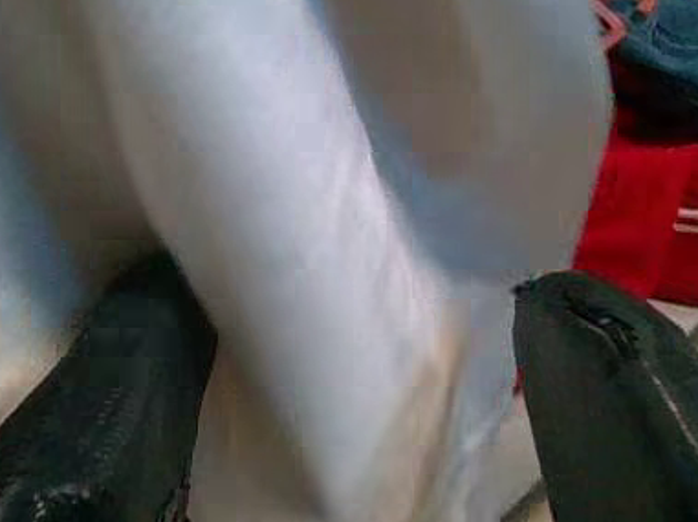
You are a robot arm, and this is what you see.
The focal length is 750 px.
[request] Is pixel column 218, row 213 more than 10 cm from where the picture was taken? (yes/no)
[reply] No
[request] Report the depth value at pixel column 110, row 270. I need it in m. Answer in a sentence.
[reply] From the lens, pixel column 110, row 270 is about 0.089 m away.
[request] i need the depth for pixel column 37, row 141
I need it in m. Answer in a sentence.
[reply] Seen from the camera, pixel column 37, row 141 lies at a depth of 0.079 m.
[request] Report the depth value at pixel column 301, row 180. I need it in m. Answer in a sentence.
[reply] The z-distance from the camera to pixel column 301, row 180 is 0.081 m.
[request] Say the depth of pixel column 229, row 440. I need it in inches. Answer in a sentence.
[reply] Along the camera's viewing axis, pixel column 229, row 440 is 3.8 in out.
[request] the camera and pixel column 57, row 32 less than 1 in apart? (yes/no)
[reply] No
